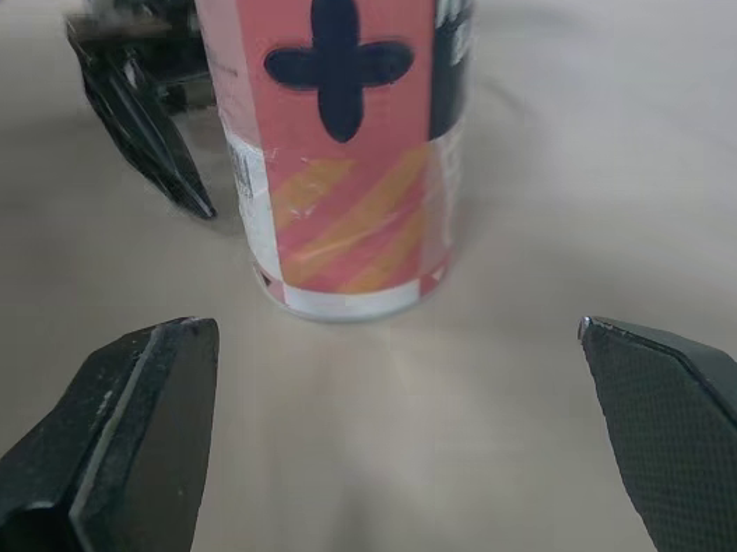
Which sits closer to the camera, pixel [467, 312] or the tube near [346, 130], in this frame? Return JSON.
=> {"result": "tube near [346, 130]"}
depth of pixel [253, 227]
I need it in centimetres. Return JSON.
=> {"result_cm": 15.1}
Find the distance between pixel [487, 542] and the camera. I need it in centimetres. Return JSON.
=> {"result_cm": 10.7}
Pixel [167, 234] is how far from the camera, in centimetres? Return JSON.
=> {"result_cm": 18.7}
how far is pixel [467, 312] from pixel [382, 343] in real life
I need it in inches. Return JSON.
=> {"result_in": 1.0}
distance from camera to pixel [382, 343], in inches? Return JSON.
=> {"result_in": 5.8}
